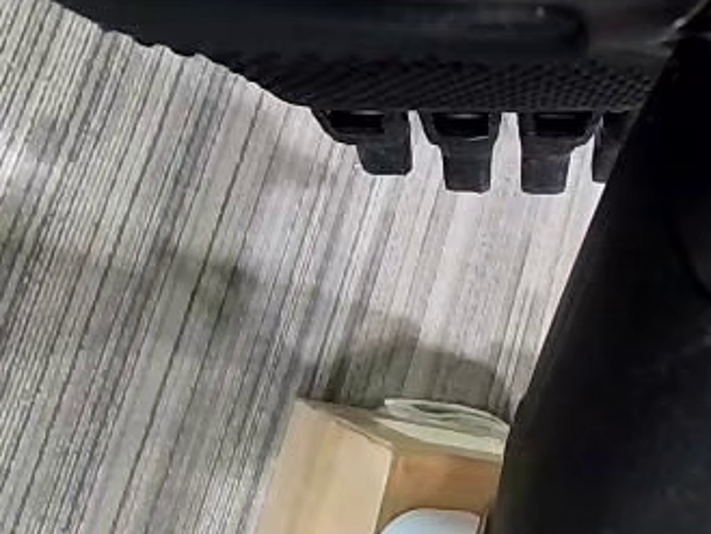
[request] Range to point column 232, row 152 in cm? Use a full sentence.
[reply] Point column 232, row 152 has a depth from the camera of 57.5 cm.
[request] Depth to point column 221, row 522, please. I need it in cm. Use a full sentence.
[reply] Point column 221, row 522 appears at a camera distance of 59.5 cm.
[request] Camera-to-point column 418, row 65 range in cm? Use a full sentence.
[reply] The estimated depth of point column 418, row 65 from the camera is 10.1 cm.
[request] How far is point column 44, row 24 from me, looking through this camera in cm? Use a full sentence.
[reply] Measured from the camera, point column 44, row 24 is 52.2 cm away.
